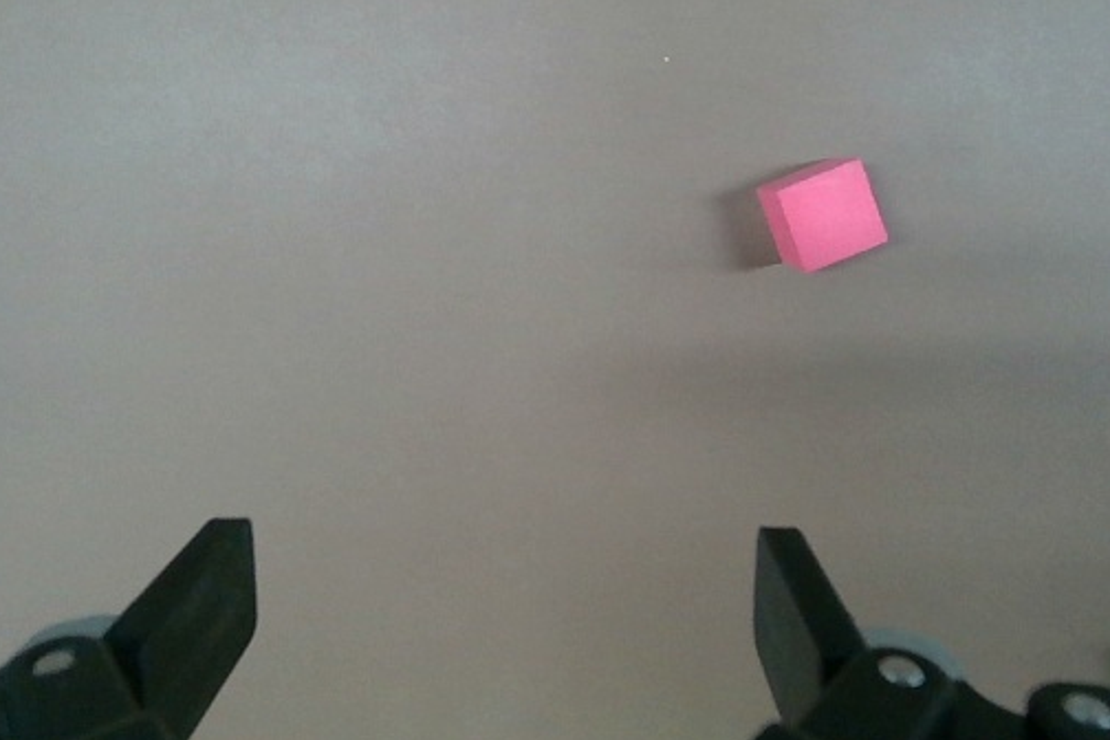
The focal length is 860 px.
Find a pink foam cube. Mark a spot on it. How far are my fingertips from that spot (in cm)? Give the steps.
Where the fingertips would meet: pixel (506, 574), depth ≈ 16.4 cm
Pink foam cube: pixel (824, 214), depth ≈ 56.7 cm
Forward = object depth − fingertip depth = 56.7 − 16.4 = 40.3 cm
Right of the fingertips ≈ 18.6 cm
Down from the fingertips ≈ -8.7 cm
Total distance = √(forward² + right² + down²) = √(40.3² + 18.6² + (-8.7)²) = 45.2 cm
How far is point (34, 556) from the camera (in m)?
0.662
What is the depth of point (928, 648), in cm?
66.0
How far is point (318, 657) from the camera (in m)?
0.668
